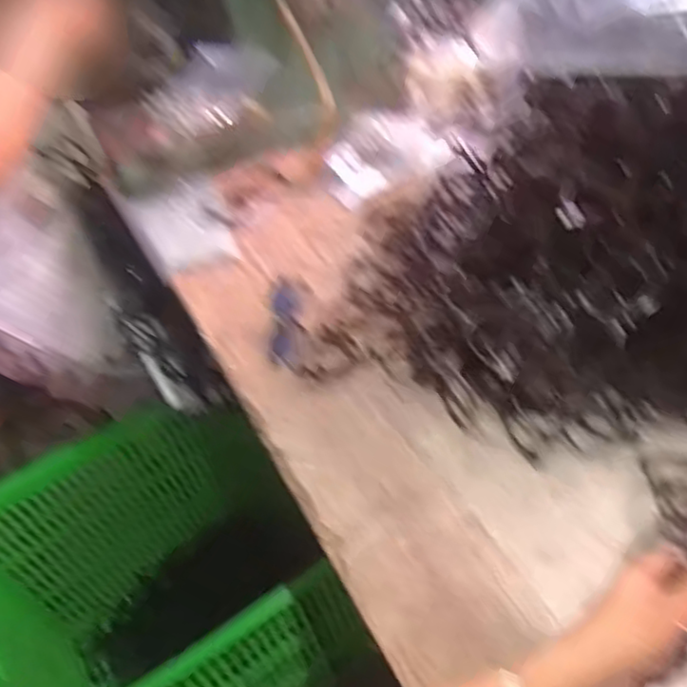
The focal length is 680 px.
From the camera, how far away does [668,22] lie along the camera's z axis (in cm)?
58.0

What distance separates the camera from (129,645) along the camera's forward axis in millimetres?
1693

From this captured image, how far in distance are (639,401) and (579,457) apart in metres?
0.098

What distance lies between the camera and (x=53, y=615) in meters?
1.637

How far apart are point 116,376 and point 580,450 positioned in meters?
0.944

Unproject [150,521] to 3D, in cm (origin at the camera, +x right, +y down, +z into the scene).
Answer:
(-45.6, 43.7, 168.4)

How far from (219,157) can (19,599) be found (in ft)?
3.514

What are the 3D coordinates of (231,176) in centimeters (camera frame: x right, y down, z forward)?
(-16.9, -25.8, 121.0)

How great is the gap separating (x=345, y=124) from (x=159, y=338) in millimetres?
516

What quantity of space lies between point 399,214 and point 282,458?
0.478 metres

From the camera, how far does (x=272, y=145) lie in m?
1.238

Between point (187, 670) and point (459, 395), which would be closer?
point (459, 395)

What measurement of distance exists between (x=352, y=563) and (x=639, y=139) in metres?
0.456

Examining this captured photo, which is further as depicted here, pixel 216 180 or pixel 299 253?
pixel 216 180

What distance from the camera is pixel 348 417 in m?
0.752

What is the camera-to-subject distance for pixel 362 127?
127.4 centimetres

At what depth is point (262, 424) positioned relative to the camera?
0.767 metres

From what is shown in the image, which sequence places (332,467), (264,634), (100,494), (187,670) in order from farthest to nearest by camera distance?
(100,494) > (264,634) > (187,670) > (332,467)

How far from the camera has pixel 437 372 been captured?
76.3 cm

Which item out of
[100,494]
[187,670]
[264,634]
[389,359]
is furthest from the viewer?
[100,494]

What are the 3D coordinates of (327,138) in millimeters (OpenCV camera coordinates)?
(-16, -334, 1240)

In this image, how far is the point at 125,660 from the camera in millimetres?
1682

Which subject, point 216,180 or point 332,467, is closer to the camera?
point 332,467
